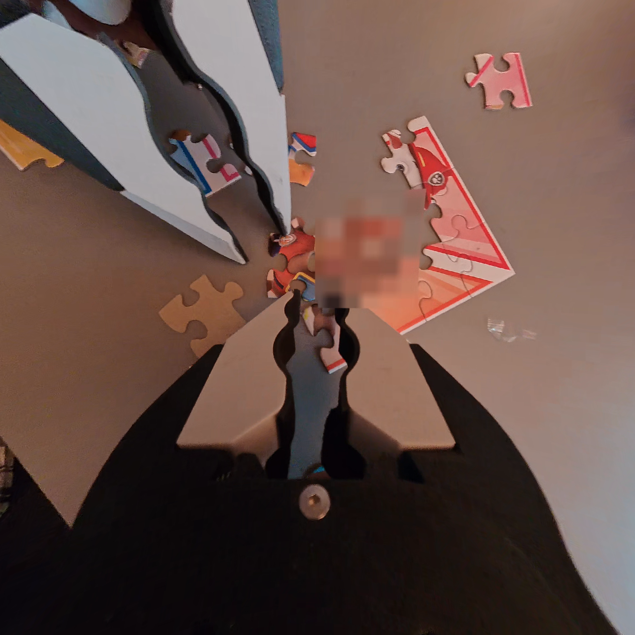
distance from camera to the spot at pixel (302, 440) - 14.8 cm.
the spot at pixel (302, 440) → the spot at pixel (187, 381) length - 9.0 cm.
greater camera distance (the spot at pixel (253, 278), the spot at pixel (69, 125)) - The spot at pixel (253, 278).
estimated depth of the spot at pixel (235, 239) - 13.3 cm.
proximity winner the spot at pixel (54, 253) vs the spot at pixel (187, 381) - The spot at pixel (187, 381).
the spot at pixel (93, 206) depth (from camera) - 15.2 cm.
